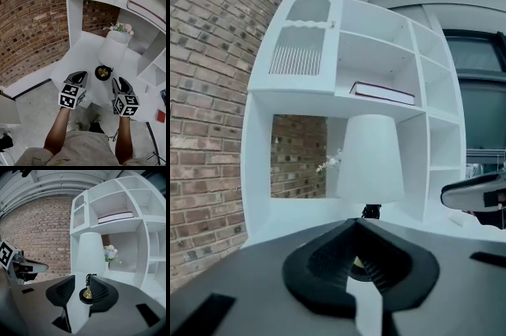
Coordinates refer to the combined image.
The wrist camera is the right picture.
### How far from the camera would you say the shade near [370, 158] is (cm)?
About 23.4 cm.

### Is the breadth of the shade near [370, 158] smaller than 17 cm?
Yes.

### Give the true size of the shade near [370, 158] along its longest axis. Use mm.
About 169 mm.

